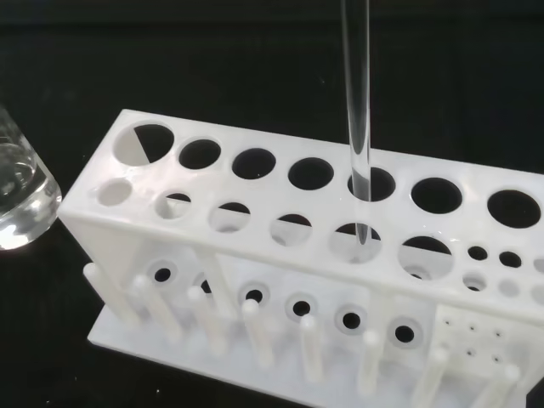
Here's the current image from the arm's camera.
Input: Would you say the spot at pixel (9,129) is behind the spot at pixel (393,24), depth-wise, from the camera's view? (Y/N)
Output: N
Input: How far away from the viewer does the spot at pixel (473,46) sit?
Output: 0.419 meters
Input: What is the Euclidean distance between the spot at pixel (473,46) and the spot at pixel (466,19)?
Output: 0.035 meters
